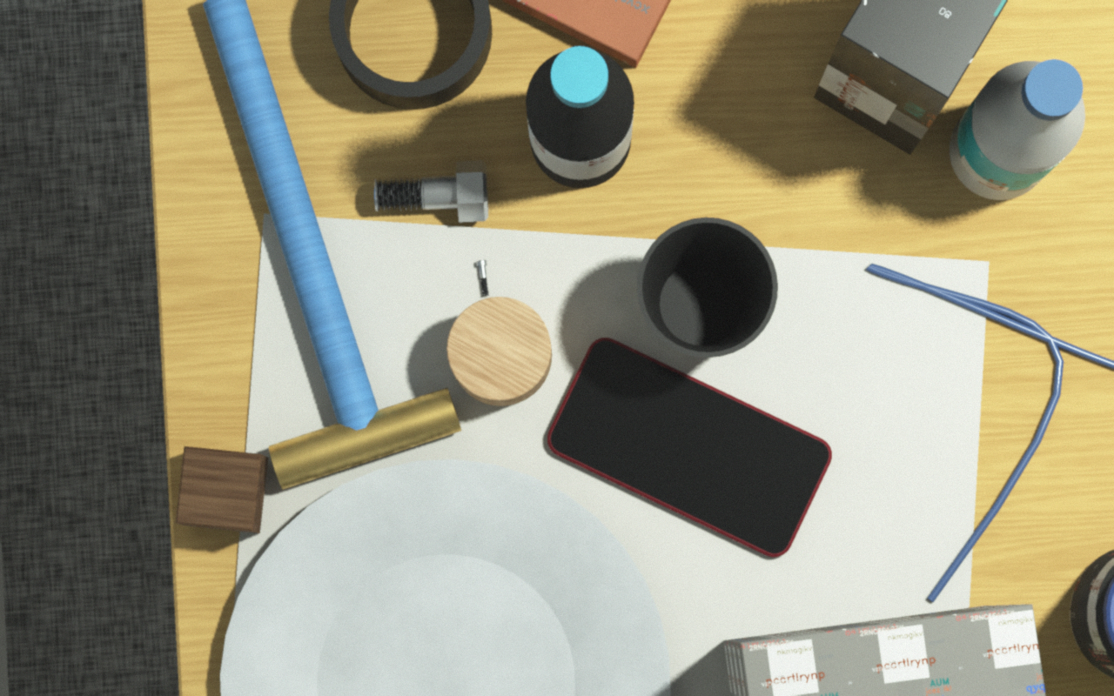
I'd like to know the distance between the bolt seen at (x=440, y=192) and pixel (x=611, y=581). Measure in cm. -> 25
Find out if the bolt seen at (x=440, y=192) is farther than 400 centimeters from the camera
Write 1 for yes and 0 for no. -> 0
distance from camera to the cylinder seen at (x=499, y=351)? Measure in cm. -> 191
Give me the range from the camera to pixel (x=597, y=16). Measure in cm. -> 195
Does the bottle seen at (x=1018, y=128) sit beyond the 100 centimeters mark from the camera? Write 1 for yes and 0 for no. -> 1
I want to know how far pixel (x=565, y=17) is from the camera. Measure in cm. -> 195
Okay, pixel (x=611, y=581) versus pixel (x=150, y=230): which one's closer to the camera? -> pixel (x=611, y=581)
